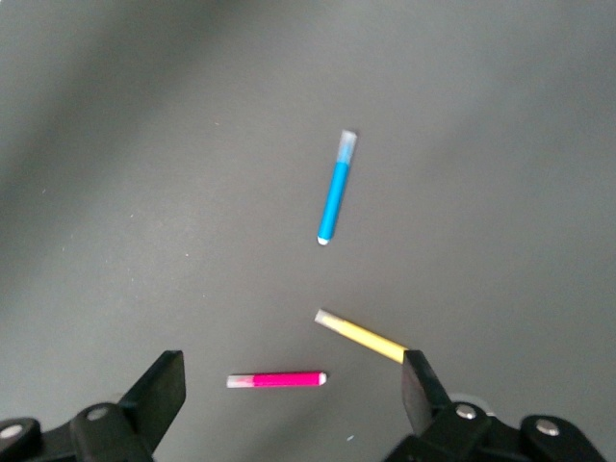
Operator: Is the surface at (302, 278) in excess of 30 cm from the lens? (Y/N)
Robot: Y
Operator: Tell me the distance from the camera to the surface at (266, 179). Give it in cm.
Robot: 44.0 cm from the camera.
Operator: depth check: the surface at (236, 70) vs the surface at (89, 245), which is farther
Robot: It's the surface at (89, 245).
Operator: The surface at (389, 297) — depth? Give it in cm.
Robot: That's 46.8 cm.
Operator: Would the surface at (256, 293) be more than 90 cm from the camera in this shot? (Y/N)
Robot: N
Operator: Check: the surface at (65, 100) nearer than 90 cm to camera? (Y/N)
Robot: Y
